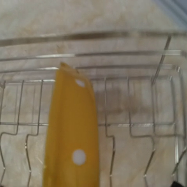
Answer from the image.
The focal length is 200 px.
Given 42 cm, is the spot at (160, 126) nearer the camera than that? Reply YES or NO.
YES.
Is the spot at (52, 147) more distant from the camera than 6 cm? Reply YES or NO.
YES.
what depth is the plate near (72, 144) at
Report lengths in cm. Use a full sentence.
Measured from the camera, the plate near (72, 144) is 8.6 cm away.
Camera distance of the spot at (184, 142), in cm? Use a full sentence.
The spot at (184, 142) lies at roughly 25.4 cm from the camera.
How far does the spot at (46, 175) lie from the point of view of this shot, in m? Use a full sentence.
The spot at (46, 175) has a depth from the camera of 0.077 m.
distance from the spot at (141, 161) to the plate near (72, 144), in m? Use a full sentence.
The direct distance between the spot at (141, 161) and the plate near (72, 144) works out to 0.196 m.
